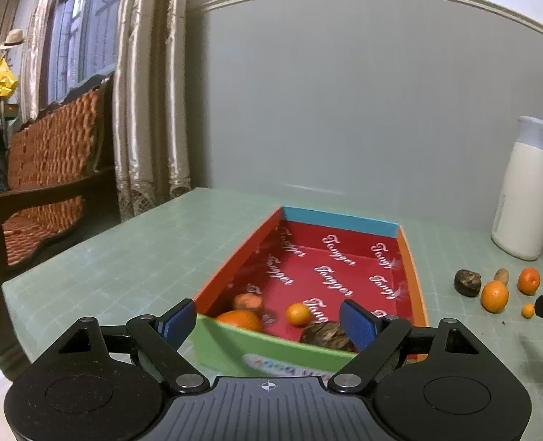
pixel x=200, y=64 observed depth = 0.616m.
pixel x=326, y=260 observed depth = 0.334m.
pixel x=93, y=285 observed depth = 0.260m.
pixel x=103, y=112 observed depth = 0.634m.
